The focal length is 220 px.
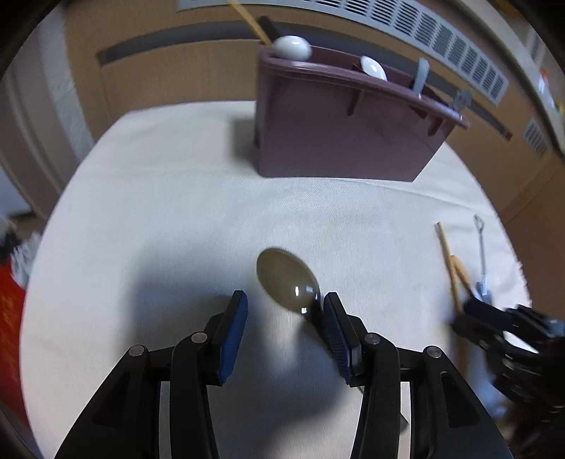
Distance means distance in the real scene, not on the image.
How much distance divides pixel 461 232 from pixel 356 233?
0.15m

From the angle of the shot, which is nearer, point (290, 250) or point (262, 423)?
point (262, 423)

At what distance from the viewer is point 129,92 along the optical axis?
0.21 meters

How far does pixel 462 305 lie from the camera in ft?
0.46

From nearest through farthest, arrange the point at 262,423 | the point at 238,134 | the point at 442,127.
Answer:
1. the point at 262,423
2. the point at 442,127
3. the point at 238,134

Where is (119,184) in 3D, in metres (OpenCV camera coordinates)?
(-0.152, -0.050, 0.155)

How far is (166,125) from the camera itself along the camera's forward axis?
0.687ft

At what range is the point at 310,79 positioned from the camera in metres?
0.10

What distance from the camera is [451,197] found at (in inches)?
8.60

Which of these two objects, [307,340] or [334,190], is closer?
[307,340]

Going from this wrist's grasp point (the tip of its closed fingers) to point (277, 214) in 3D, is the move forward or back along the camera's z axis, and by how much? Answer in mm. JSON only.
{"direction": "forward", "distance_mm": 32}

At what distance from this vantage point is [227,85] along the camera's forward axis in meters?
0.24

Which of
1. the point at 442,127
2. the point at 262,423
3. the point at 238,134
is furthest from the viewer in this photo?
the point at 238,134

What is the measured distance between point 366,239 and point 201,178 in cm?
14.5

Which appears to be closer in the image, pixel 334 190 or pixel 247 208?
pixel 247 208

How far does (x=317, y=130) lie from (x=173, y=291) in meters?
0.15

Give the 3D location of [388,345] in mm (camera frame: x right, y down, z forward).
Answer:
(41, 41, 70)

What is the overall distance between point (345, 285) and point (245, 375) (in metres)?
0.09

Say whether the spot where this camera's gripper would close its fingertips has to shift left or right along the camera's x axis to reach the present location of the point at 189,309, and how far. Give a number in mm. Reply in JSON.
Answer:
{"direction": "left", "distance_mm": 57}

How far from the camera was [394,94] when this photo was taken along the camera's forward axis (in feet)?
0.35

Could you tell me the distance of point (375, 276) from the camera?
0.15 metres

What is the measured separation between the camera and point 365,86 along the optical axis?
0.337 ft

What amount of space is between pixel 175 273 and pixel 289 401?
4.16 inches

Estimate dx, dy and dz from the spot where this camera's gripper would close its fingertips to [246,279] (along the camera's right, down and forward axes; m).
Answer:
(-0.023, -0.009, 0.003)

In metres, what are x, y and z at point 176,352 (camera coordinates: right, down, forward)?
(-0.039, 0.042, 0.065)

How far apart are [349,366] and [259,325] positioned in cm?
6.5

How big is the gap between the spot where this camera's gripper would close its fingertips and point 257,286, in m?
0.02
